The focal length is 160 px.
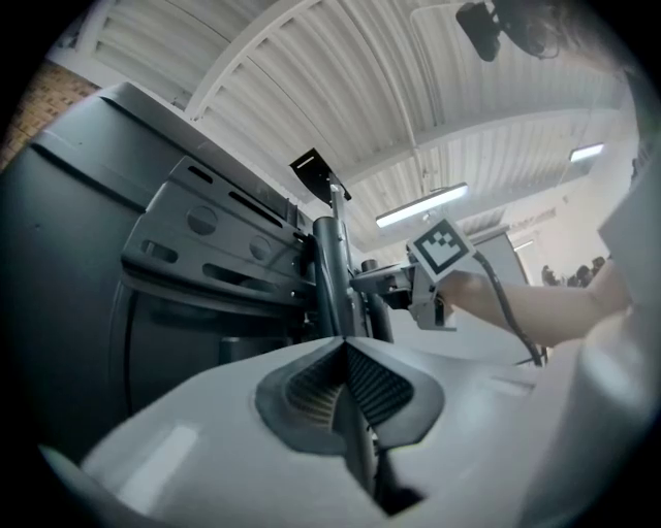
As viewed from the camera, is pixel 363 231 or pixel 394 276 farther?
pixel 363 231

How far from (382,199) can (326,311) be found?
2208 millimetres

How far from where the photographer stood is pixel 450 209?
2.269 meters

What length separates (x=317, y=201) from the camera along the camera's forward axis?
176.1 centimetres

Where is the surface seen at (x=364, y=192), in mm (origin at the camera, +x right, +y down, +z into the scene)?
(374, -936, 1924)

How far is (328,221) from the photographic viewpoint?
245 millimetres

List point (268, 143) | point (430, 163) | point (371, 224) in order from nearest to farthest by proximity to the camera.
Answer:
point (268, 143) → point (430, 163) → point (371, 224)

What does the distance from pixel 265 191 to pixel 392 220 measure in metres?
1.758

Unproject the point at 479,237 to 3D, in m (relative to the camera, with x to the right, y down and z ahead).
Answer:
(3.284, -0.586, 2.777)

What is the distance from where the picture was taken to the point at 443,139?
1.050 m

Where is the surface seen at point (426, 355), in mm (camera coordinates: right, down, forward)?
(52, 53, 74)

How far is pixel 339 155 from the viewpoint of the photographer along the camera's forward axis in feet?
4.664

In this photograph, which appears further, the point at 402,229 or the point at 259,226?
the point at 402,229

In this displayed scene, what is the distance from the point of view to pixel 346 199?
589 millimetres

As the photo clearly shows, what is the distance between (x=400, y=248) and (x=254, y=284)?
3638 millimetres

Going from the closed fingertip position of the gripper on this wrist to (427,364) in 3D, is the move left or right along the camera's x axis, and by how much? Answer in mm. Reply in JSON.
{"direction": "right", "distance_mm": 39}

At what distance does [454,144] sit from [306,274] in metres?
2.164

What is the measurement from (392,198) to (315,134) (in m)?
1.339

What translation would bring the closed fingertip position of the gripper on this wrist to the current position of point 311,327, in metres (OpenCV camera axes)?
(-0.042, 0.038, 0.100)

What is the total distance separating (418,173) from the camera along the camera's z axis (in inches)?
62.04

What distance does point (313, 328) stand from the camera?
0.211 m

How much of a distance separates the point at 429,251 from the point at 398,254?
3.799 meters

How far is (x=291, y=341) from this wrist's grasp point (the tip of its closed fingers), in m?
0.125

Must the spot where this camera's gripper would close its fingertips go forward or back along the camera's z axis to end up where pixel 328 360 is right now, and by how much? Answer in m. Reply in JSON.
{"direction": "back", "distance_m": 0.021}

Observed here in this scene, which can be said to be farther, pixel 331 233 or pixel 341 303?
pixel 331 233

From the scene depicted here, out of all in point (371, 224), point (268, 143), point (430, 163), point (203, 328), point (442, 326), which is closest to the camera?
point (203, 328)

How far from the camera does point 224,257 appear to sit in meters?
0.121
